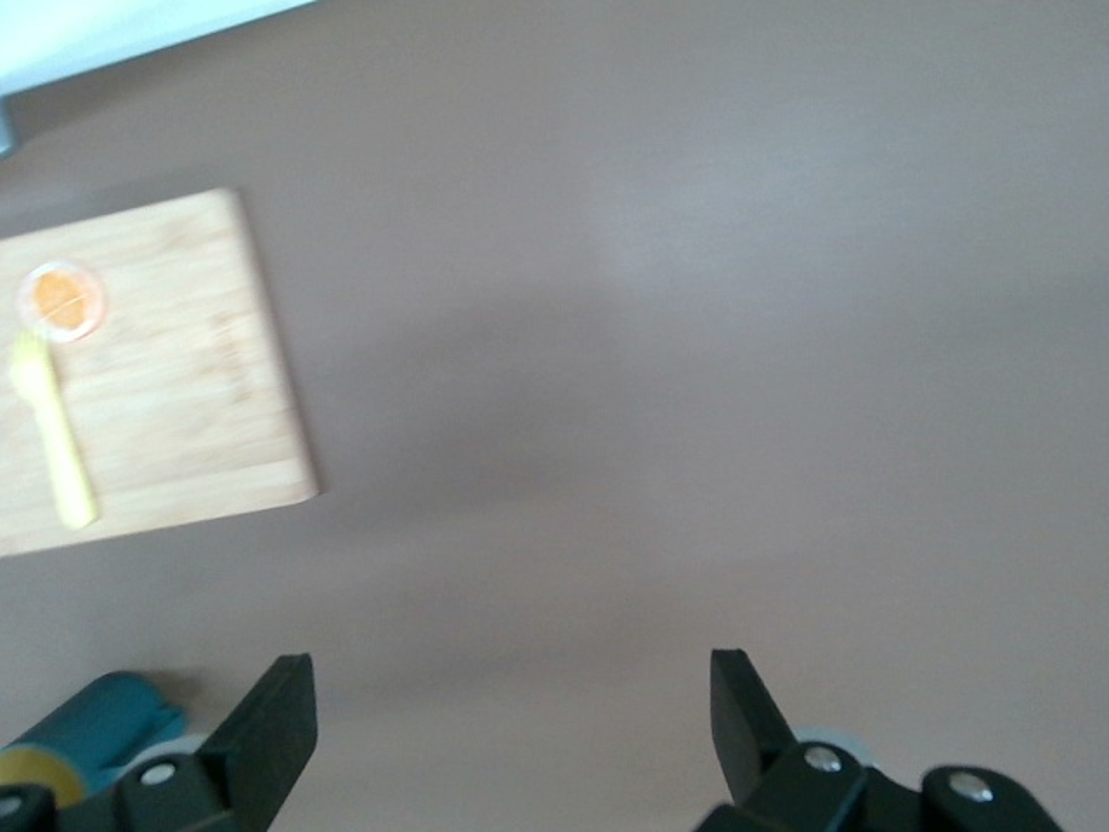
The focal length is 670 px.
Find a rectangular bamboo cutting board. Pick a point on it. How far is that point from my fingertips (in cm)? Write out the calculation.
Where the fingertips would meet: pixel (514, 663), depth ≈ 16.4 cm
Rectangular bamboo cutting board: pixel (175, 390), depth ≈ 51.4 cm
Ahead = object depth - fingertip depth = 51.4 - 16.4 = 35.0 cm
Right of the fingertips ≈ -28.5 cm
Down from the fingertips ≈ -8.1 cm
Straight-line distance = sqrt(ahead^2 + right^2 + down^2) = sqrt(35.0^2 + (-28.5)^2 + (-8.1)^2) = 45.9 cm
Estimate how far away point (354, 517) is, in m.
0.542
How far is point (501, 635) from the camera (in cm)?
55.3
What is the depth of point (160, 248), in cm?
49.4
